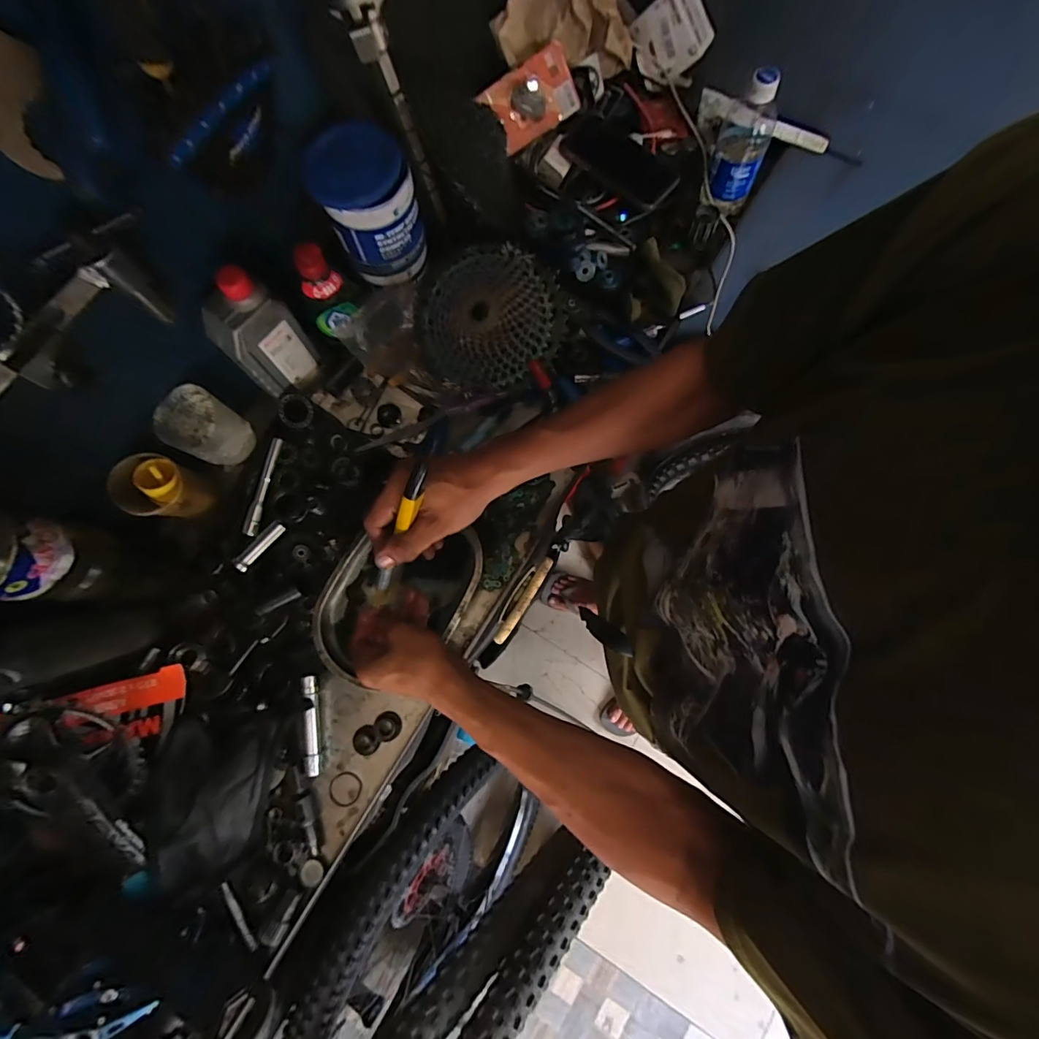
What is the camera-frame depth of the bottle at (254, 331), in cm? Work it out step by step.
Opposite edges: (214, 278), (318, 376)
Actual size parallel to the image plane ≈ 16.5 cm
Size in the image = √((318 - 214)² + (376 - 278)²) = 143 px
Focal length ≈ 470 px
Depth = focal length · actual size / size in the image = 470 · 16.5 / 143 = 54.2 cm
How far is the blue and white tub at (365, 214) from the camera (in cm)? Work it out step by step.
Opposite edges: (332, 126), (409, 279)
Actual size parallel to the image plane ≈ 19.5 cm
Size in the image = √((409 - 332)² + (279 - 126)²) = 171 px
Depth = focal length · actual size / size in the image = 470 · 19.5 / 171 = 53.6 cm
